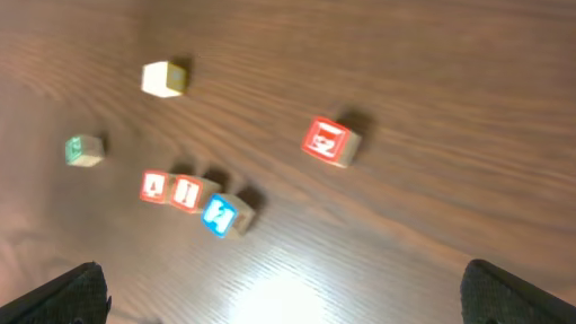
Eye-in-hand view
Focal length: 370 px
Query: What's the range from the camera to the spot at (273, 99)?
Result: About 35.1 centimetres.
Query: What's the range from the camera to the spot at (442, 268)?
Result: About 26.6 centimetres.
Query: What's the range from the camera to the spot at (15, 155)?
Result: About 55.9 centimetres.
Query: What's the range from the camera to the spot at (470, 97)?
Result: About 27.3 centimetres.
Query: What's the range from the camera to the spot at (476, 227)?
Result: About 26.0 centimetres.
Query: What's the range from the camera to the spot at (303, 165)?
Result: About 32.7 centimetres.
